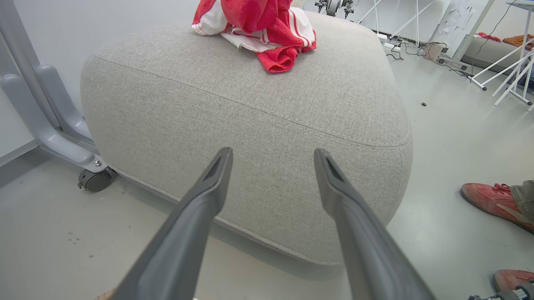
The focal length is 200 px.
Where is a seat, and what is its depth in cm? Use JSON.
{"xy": [250, 125], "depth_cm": 24.3}
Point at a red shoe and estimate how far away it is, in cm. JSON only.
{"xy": [492, 200], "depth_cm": 61.3}
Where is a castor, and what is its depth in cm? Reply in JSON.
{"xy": [92, 179], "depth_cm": 44.4}
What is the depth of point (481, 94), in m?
1.635
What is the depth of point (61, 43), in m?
0.450
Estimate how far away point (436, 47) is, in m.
2.071
